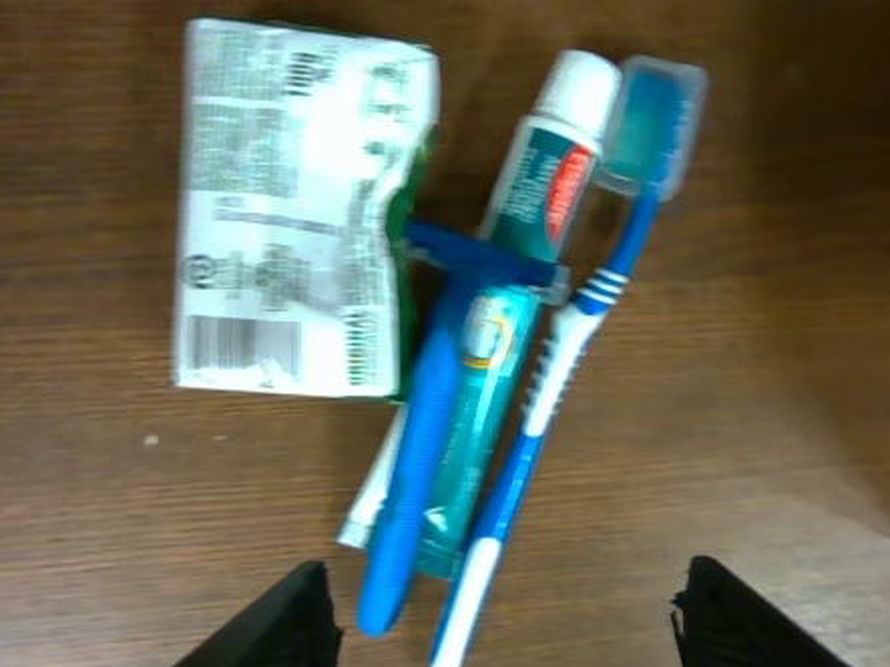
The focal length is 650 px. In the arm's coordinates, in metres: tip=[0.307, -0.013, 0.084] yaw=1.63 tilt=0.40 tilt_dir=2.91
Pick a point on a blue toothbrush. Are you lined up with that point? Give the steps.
Blue toothbrush: pixel (661, 93)
Where the gripper would land: (473, 465)
Offset right in the image ≈ 0.050 m
Offset up in the image ≈ 0.100 m
Image right, in the arm's axes = (cos(yaw), sin(yaw)) = (cos(1.63), sin(1.63)) = (-0.059, 0.998)
Image up, in the arm's axes = (-sin(yaw), cos(yaw)) = (-0.998, -0.059)
Move = offset right * image right + offset up * image up = 0.050 * (-0.059, 0.998) + 0.100 * (-0.998, -0.059) = (-0.103, 0.044) m
New position = tip + move = (0.307, -0.013) + (-0.103, 0.044) = (0.204, 0.031) m
Length of the move = sqrt((-0.103)^2 + 0.044^2) = 0.112 m
Lined up (within 0.02 m)? 0.112 >= 0.02, so no
